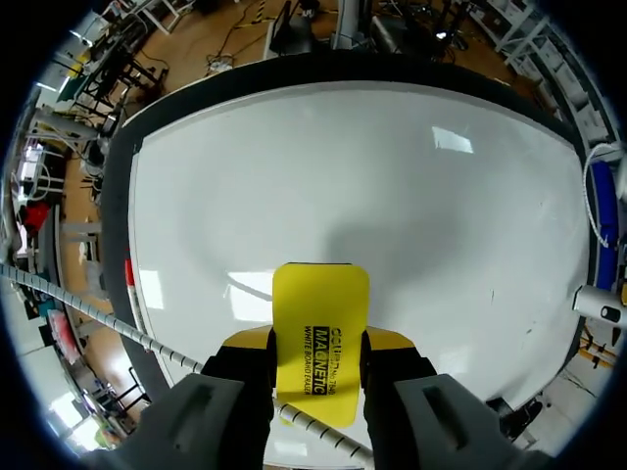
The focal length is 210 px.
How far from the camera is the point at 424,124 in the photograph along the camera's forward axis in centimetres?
16.7

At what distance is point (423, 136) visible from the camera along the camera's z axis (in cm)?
16.7

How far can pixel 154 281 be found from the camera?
0.636 feet

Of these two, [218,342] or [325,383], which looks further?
[218,342]

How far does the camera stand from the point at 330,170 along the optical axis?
0.577 ft

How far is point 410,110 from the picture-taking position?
167mm

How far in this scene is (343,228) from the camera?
0.580 feet

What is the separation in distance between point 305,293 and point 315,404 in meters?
0.063

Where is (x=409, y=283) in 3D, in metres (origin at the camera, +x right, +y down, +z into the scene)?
(0.084, 0.040, 0.174)

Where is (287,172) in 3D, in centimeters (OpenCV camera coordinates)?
(-2.8, -6.0, 17.9)

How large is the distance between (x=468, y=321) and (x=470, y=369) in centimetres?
8.1

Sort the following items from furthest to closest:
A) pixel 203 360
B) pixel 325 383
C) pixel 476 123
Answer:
pixel 203 360 > pixel 476 123 > pixel 325 383

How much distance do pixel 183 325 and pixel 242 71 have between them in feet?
1.047

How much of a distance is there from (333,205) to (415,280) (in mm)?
102

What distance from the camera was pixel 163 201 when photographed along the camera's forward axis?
0.190 meters

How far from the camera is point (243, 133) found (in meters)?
0.181

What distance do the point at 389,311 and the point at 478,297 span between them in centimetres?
10.8

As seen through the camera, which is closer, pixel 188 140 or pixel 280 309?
pixel 280 309

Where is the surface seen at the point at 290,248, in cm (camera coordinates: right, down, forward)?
(-2.5, 0.8, 18.0)

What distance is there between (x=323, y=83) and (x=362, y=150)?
91mm

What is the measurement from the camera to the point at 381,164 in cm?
17.2

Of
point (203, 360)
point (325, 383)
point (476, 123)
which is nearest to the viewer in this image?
point (325, 383)

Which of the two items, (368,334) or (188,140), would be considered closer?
(368,334)
